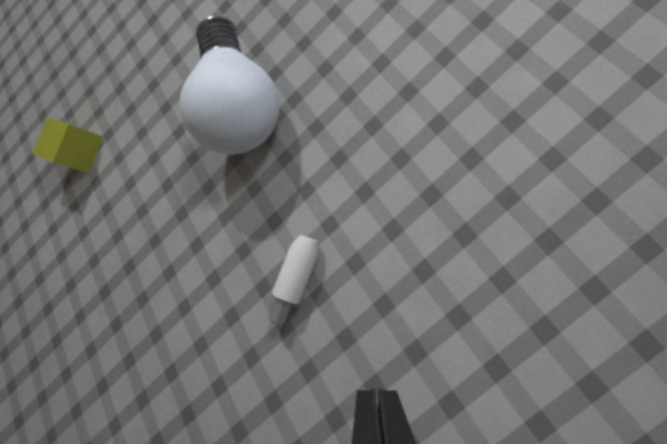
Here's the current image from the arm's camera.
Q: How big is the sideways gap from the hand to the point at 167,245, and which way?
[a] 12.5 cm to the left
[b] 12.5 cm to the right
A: a
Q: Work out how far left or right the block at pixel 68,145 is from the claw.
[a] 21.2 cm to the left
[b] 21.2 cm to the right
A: a
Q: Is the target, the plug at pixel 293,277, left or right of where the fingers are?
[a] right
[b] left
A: b
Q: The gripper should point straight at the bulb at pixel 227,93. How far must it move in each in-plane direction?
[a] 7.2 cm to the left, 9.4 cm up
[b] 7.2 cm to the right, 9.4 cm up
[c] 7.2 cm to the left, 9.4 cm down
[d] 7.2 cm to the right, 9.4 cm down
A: a
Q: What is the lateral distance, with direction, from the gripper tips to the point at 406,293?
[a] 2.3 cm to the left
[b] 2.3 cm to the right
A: b
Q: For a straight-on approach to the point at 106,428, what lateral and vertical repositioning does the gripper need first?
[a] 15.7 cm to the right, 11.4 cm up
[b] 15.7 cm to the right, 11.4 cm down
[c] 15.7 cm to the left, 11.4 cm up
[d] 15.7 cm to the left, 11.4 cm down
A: d
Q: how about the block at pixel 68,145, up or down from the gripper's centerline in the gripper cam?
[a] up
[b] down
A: a
